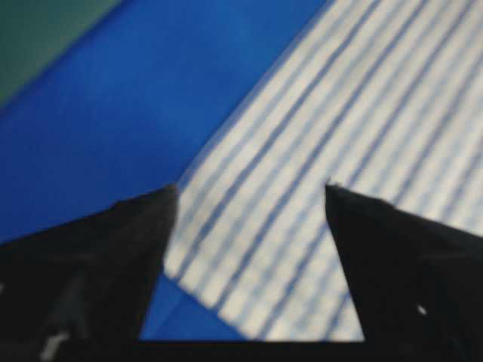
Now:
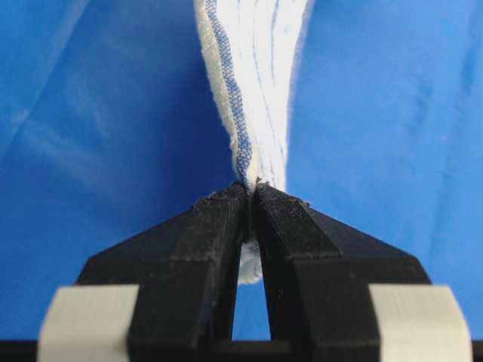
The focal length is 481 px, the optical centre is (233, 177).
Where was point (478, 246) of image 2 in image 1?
out of view
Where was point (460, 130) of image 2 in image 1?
out of view
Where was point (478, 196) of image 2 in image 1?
out of view
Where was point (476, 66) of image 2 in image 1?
out of view
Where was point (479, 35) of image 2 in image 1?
out of view
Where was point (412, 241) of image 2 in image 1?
out of view
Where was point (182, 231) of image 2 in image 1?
on the gripper
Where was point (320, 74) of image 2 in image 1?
out of view
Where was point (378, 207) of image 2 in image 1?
out of view
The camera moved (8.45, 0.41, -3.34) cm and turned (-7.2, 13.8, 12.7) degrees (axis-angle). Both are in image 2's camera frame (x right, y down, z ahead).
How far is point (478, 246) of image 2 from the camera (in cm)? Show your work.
Same point in image 1: out of view, so can't triangulate
Depth by eye ≈ 34.0 cm
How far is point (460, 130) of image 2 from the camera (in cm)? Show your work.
Same point in image 1: out of view, so can't triangulate
Depth by eye ≈ 36.3 cm
